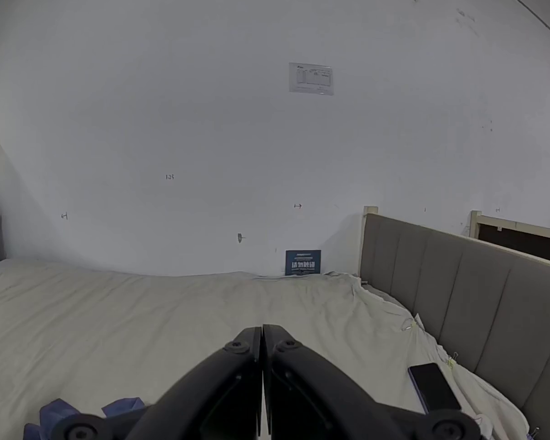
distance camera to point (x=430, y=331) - 23.7 inches.
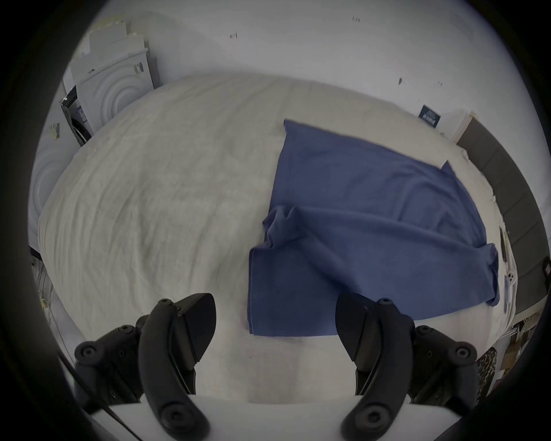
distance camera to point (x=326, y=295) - 5.7 inches.
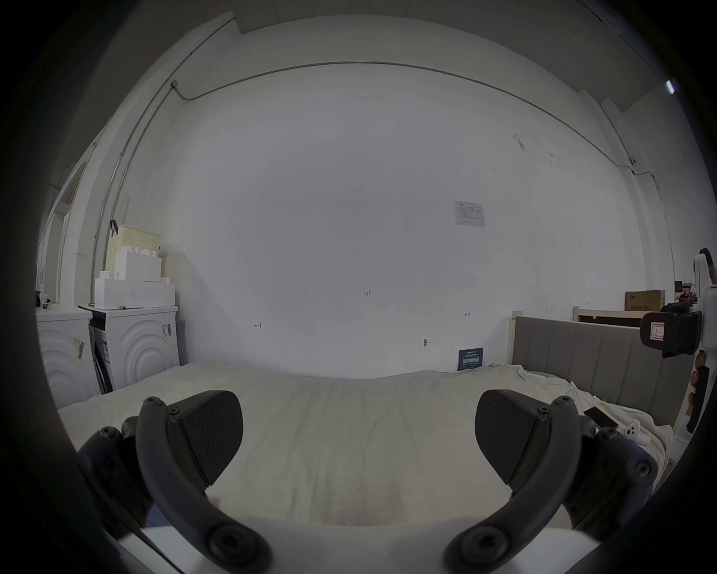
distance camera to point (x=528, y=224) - 47.0 inches.
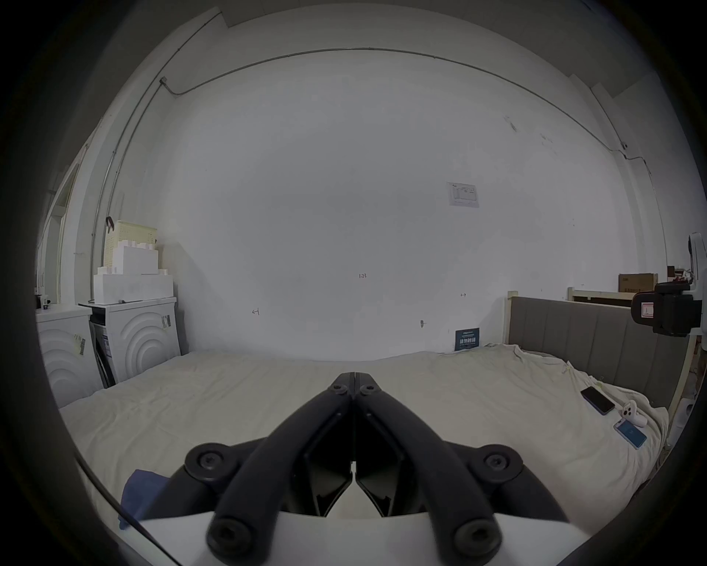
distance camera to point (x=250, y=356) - 42.4 inches.
